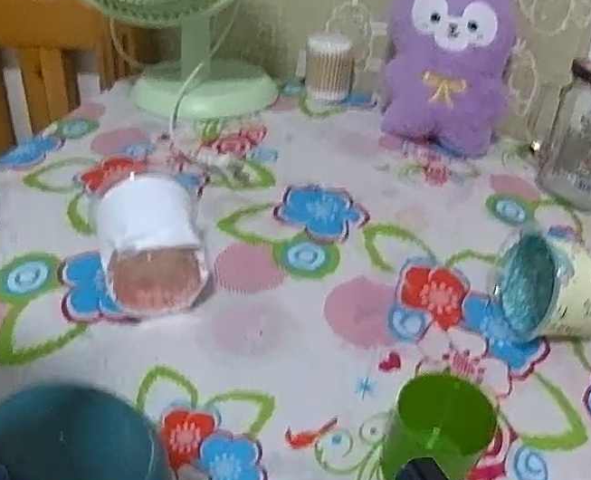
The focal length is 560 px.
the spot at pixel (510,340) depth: 36.1 cm
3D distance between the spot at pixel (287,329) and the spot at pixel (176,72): 42.2 cm
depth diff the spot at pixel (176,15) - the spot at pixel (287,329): 17.2 cm
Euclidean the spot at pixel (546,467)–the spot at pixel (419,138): 39.2 cm
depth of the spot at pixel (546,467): 27.9 cm
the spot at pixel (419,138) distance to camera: 59.3 cm
